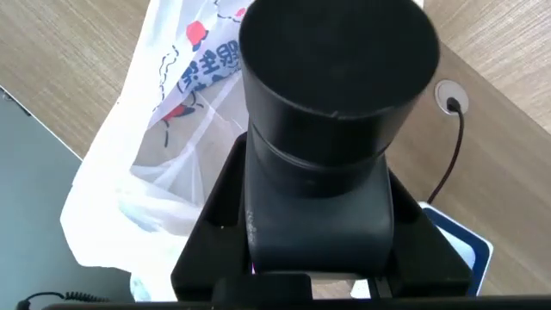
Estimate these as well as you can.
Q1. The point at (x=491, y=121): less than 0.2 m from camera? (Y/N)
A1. N

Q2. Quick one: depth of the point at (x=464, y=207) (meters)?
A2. That's 0.353 m.

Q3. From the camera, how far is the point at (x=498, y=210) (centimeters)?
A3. It's about 36.1 cm away.

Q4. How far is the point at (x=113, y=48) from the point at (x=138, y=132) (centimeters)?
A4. approx 15.8 cm

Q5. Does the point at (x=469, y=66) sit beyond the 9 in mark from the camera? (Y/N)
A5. Y

